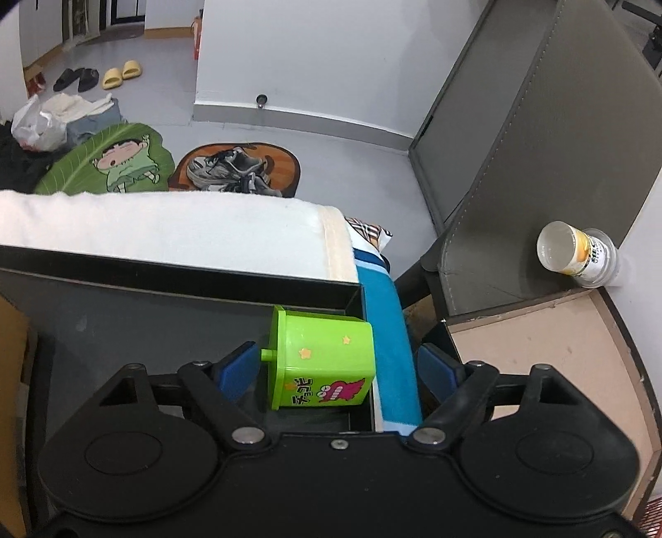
Looking through the camera, the blue-striped cloth at <393, 364> is about 209 millimeters away.
The point at <417, 162> is at a depth of 1215 millimeters.
Seen from the camera, the point at <331, 135> lies further off than the green toy box at <320, 364> by about 1060 millimeters.
The range from the camera to the black tray at <123, 314> is 172 millimeters.
Along the camera's viewing axis, the point at <511, 368> is 268 millimeters out.
